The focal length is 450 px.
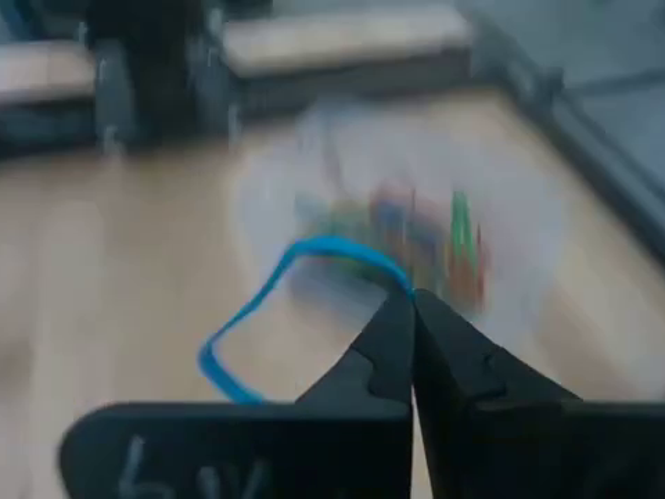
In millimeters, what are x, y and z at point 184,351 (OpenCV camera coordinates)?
(-98, 68, 306)

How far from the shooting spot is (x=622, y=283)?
0.355 m

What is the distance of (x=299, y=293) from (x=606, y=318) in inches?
9.33

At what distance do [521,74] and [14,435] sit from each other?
1.824 ft

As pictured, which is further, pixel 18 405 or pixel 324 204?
pixel 324 204

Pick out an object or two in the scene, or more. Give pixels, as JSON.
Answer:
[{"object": "blue rubber band", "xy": [258, 312]}]

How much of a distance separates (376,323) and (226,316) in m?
0.252

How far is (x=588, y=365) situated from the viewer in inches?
12.21

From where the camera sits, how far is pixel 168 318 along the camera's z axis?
0.321 meters

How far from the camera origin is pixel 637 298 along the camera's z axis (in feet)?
1.135

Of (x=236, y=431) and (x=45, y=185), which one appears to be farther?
(x=45, y=185)

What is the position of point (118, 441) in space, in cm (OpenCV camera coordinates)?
(-1.6, 1.4, 3.5)

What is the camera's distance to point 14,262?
0.343m

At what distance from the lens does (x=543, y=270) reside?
1.179 feet

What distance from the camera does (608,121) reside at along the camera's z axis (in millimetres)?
1926

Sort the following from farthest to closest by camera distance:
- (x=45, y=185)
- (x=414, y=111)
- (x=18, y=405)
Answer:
(x=414, y=111) > (x=45, y=185) > (x=18, y=405)

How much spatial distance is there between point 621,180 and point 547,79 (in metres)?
0.143

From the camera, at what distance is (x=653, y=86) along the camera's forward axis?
7.044 feet
